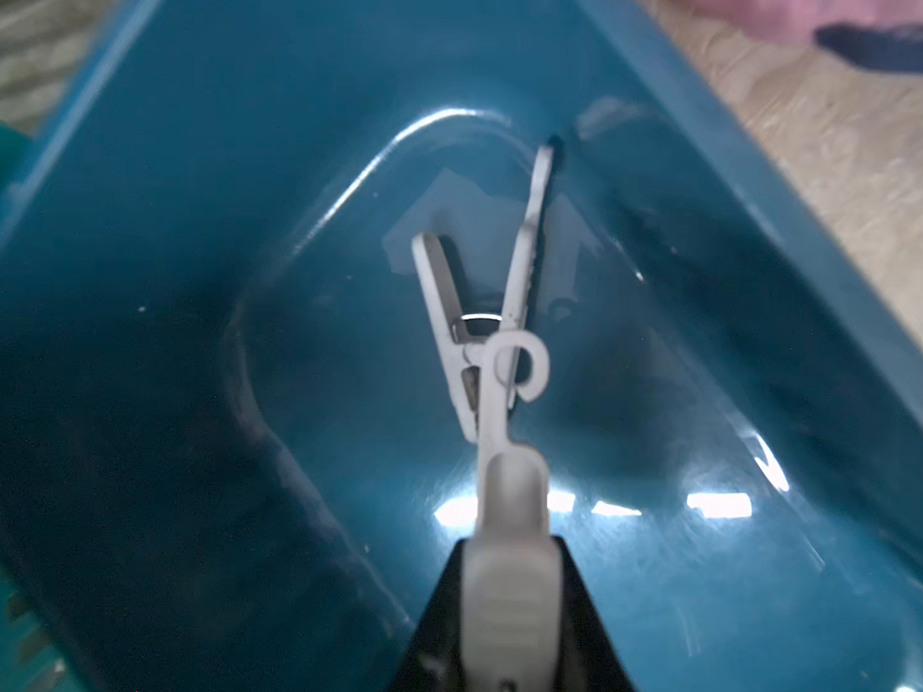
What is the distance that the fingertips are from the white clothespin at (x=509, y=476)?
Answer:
2.6 cm
